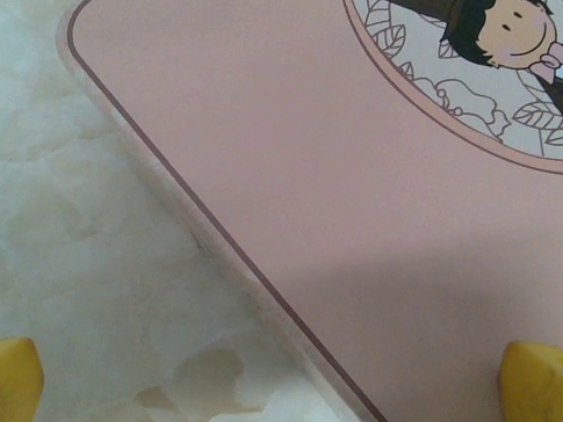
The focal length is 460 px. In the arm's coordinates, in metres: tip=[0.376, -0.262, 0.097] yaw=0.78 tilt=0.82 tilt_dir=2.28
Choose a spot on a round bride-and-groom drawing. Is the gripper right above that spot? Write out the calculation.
Round bride-and-groom drawing: pixel (504, 21)
Spot straight below the gripper: (249, 366)
Error right in the image: about 0.068 m
Error up in the image: about 0.094 m
Image right, in the arm's axes = (cos(yaw), sin(yaw)) = (cos(0.78), sin(0.78)) = (0.711, 0.703)
Image up, in the arm's axes = (-sin(yaw), cos(yaw)) = (-0.703, 0.711)
Move = error right * image right + error up * image up = 0.068 * (0.711, 0.703) + 0.094 * (-0.703, 0.711) = (-0.018, 0.115) m
Target = tip + move = (0.376, -0.262) + (-0.018, 0.115) = (0.358, -0.147) m
Length of the move = sqrt((-0.018)^2 + 0.115^2) = 0.116 m
Lined up (within 0.02 m)? 0.116 >= 0.02, so no
